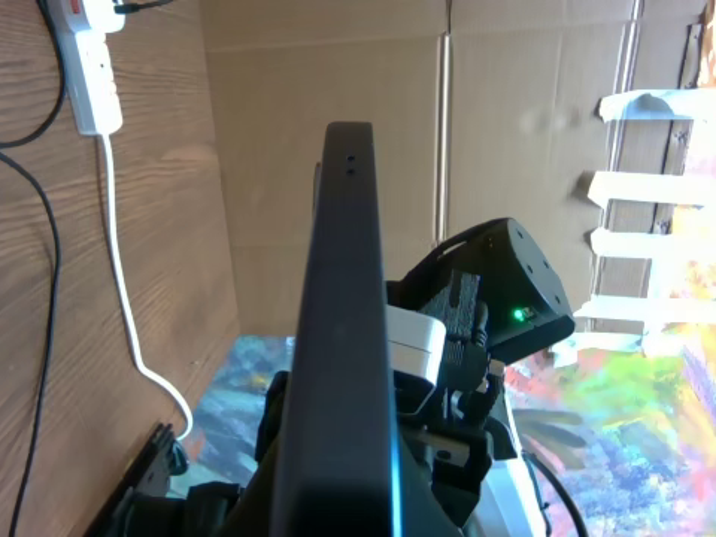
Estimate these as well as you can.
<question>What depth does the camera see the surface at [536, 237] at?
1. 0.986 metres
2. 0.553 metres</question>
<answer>1.</answer>
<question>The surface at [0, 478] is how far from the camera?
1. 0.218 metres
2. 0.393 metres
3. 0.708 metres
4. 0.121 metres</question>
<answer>2.</answer>
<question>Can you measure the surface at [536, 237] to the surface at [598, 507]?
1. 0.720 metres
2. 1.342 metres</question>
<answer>1.</answer>
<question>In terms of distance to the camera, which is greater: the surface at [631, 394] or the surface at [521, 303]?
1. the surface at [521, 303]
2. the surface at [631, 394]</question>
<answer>2.</answer>
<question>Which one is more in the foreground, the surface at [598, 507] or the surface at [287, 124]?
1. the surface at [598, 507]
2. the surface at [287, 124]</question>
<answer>2.</answer>
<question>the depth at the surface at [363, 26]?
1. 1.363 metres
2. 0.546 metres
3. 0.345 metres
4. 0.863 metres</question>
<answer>4.</answer>
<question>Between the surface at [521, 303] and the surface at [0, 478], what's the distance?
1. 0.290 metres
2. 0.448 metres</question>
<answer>2.</answer>
